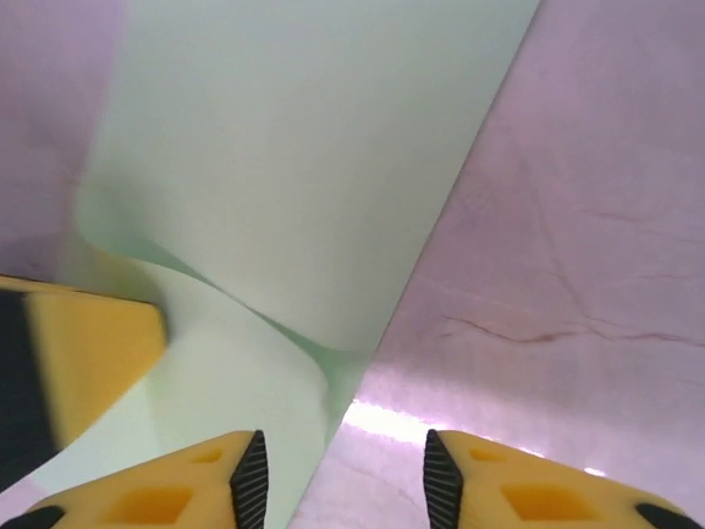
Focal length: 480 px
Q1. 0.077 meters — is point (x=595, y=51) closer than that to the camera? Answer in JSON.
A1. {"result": false}

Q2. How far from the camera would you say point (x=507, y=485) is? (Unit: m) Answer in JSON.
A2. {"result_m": 0.068}

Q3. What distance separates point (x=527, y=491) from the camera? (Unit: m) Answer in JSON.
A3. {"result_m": 0.069}

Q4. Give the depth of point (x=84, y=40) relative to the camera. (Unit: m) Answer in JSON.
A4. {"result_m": 0.132}

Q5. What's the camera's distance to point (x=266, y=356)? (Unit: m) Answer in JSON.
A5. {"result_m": 0.134}

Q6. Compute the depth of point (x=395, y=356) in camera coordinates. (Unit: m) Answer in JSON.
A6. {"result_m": 0.125}

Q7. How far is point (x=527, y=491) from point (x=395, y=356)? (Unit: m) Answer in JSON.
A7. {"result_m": 0.058}

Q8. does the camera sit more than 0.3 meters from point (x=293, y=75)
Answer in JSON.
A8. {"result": false}

